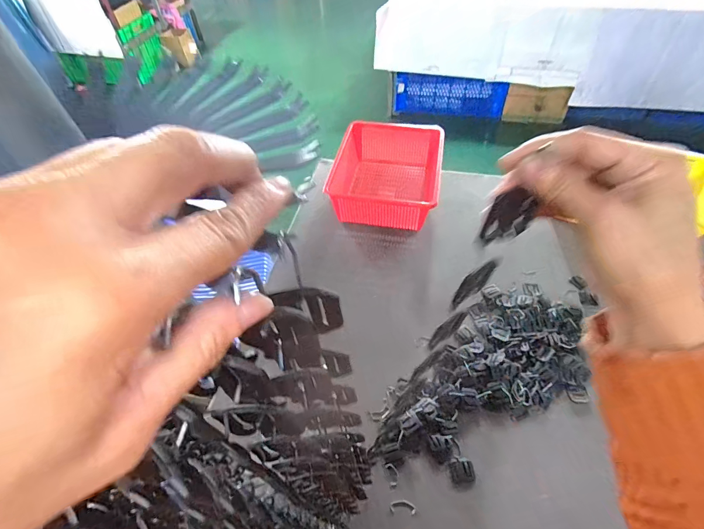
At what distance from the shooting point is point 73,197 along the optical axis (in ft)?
0.236

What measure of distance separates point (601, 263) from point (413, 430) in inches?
23.63

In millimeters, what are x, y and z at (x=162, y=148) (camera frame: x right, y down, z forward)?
(-46, -28, 88)

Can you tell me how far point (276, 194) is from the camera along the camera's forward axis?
0.128 metres

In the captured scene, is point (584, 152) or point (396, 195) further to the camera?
point (396, 195)

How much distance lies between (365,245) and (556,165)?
0.825m

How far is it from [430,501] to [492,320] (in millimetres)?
403

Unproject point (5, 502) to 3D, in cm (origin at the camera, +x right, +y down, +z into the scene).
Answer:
(-6.0, 4.1, 6.2)

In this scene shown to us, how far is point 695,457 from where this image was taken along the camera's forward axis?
7.68 inches

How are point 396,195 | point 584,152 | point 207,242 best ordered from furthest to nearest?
point 396,195, point 584,152, point 207,242

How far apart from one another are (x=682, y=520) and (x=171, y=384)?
0.944ft

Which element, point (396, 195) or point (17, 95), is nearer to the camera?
point (17, 95)

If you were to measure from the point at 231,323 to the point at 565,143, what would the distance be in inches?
7.64

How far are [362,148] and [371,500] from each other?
105.7 cm

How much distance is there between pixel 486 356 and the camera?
0.787 meters

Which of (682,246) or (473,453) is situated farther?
(473,453)

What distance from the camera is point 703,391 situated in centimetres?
18.4

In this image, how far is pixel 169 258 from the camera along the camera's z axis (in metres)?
0.083

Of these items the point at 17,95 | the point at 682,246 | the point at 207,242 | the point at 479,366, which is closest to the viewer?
the point at 207,242

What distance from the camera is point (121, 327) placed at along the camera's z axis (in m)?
0.070

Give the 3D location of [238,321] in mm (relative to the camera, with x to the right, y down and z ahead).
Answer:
(-36, 18, 114)

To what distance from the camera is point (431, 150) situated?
1.214 meters

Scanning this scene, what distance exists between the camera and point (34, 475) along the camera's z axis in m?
0.064
